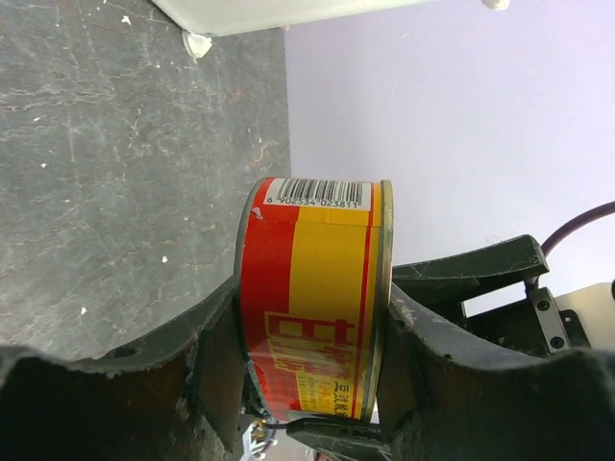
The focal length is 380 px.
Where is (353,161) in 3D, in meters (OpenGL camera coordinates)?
(0.085, 0.145, -0.798)

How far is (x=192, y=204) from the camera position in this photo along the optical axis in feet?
1.29

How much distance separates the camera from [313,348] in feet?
0.36

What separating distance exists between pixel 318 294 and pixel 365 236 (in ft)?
0.07

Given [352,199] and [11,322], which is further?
[11,322]

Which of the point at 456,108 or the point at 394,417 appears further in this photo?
the point at 456,108

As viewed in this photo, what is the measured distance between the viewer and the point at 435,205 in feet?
2.52

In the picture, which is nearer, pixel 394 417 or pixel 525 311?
pixel 394 417

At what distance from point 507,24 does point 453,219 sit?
399mm

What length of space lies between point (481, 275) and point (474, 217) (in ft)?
2.00

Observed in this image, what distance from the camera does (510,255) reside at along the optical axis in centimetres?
19.6

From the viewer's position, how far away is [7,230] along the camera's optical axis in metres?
0.20

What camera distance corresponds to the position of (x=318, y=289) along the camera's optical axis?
4.00 inches

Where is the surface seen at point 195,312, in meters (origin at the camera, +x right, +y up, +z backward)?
(-0.031, -0.022, -0.100)

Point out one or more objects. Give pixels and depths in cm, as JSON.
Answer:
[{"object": "held oval tin", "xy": [317, 298], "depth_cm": 10.2}]

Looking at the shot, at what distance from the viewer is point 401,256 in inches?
31.05

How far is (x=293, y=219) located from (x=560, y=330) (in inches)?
6.25

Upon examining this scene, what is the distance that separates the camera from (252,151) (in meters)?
0.58
